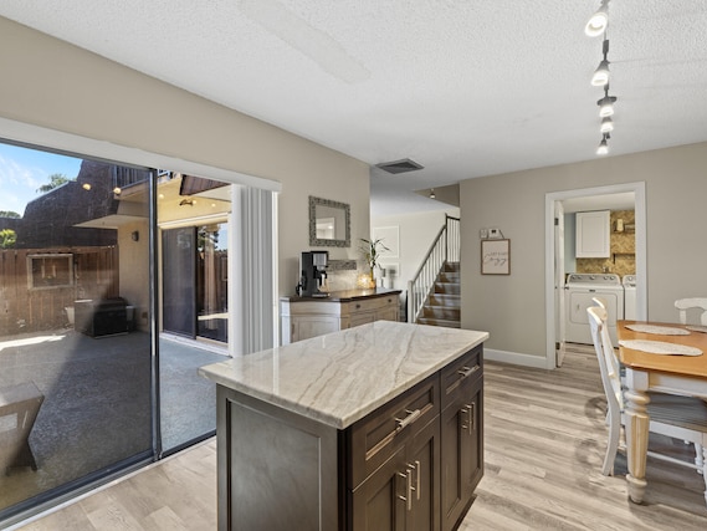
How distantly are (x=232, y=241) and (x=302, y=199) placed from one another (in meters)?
0.90

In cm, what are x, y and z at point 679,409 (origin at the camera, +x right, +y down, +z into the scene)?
(192, 85, 200)

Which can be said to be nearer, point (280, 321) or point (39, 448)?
point (39, 448)

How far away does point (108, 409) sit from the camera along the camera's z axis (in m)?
2.27

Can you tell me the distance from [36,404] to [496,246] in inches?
189

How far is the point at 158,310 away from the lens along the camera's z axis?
2.37m

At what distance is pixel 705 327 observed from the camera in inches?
107

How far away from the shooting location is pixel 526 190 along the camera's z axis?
4498mm

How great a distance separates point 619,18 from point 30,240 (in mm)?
3311

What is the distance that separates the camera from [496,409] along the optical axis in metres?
3.12

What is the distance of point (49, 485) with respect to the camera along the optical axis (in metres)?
1.94

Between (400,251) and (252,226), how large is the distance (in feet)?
19.6

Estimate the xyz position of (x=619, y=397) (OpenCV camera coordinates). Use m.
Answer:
(1.68, 0.83, 2.13)

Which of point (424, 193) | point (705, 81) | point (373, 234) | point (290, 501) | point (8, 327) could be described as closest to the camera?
point (290, 501)

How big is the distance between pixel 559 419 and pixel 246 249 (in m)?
3.26

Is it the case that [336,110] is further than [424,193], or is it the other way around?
[424,193]

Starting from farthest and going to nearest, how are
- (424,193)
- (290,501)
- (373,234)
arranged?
(373,234), (424,193), (290,501)

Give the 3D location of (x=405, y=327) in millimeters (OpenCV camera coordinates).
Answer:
(325, 386, 2109)

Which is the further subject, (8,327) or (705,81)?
(705,81)

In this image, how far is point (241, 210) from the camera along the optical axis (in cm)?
344

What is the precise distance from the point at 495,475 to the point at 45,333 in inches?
111

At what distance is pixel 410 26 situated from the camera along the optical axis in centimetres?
177

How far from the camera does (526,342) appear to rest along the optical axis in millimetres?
4471
